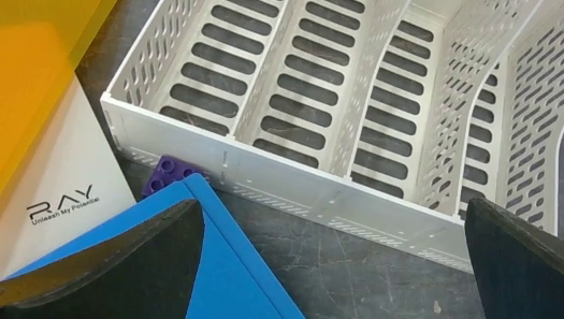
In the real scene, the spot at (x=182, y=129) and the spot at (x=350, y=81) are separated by 8 inches, point to point.
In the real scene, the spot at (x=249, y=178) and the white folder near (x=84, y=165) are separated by 4 inches, point to point.
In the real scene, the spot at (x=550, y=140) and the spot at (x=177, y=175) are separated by 12 inches, point to point.
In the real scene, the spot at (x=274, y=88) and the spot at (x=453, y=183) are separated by 7 inches, point to point.
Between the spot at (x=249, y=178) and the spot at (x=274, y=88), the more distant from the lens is the spot at (x=274, y=88).
